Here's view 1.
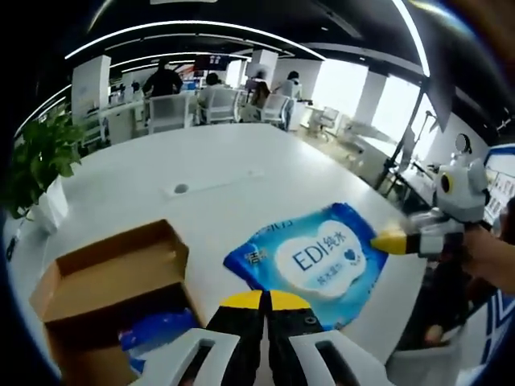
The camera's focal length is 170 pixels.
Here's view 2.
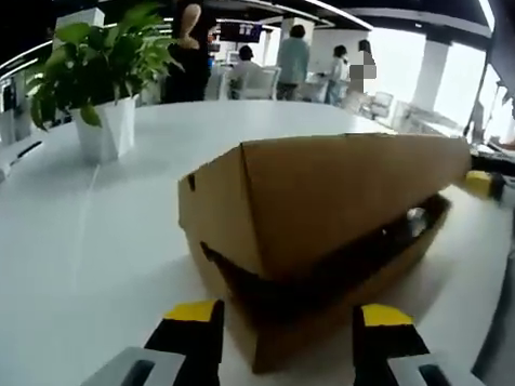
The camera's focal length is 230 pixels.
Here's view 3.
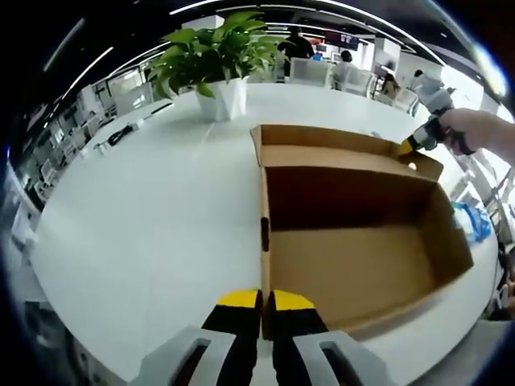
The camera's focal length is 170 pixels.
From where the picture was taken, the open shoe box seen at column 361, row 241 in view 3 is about 0.20 meters away.
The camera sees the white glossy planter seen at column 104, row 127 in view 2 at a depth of 0.38 meters.
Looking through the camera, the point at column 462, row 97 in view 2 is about 2.70 meters away.
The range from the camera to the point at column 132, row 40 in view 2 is 0.34 meters.
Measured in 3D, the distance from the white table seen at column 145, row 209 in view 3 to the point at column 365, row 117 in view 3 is 0.76 meters.
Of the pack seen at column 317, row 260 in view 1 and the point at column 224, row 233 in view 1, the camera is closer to the pack seen at column 317, row 260 in view 1.
